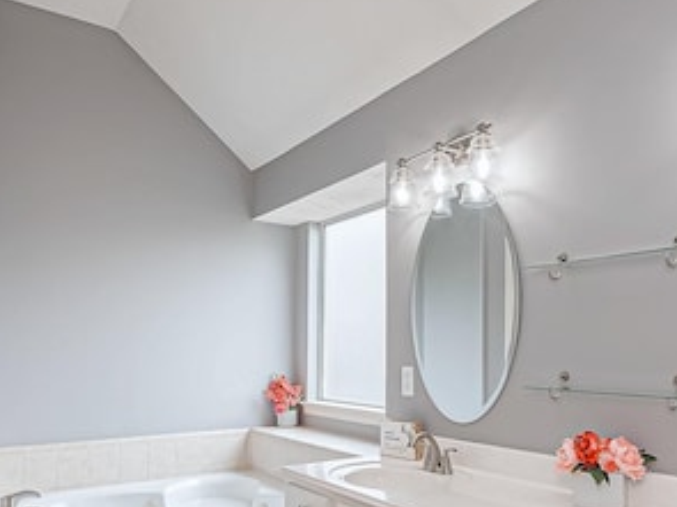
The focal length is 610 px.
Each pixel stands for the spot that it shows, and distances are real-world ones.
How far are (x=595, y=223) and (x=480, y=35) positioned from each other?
0.93 meters

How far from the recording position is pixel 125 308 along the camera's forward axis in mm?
3640

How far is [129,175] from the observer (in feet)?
12.3

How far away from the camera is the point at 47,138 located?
3534 mm

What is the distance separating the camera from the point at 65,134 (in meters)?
3.59

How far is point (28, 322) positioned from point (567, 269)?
2.79 m

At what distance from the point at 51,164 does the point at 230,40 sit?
120 centimetres

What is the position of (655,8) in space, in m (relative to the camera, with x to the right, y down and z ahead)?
(0.91, -0.68, 1.84)

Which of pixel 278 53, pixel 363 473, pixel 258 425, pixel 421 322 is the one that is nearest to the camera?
pixel 363 473

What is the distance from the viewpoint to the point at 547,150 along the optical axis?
6.98 ft

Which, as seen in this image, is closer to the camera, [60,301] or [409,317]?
[409,317]

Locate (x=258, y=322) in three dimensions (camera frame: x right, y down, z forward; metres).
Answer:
(-0.53, 0.49, 4.09)

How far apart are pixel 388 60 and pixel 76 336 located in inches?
87.8

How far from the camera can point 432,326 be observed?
255cm

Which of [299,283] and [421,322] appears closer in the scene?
[421,322]

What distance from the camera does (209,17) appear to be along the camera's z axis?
333 centimetres

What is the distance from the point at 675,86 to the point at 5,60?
10.6 feet

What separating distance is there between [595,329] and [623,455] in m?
0.42

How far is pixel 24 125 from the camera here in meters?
3.48

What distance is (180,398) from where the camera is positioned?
12.2 ft

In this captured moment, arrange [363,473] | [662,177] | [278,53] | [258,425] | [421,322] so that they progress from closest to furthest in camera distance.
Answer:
[662,177], [363,473], [421,322], [278,53], [258,425]

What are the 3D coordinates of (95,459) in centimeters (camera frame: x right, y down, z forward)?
(-137, 119, 336)

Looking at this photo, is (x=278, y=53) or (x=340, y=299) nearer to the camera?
(x=278, y=53)
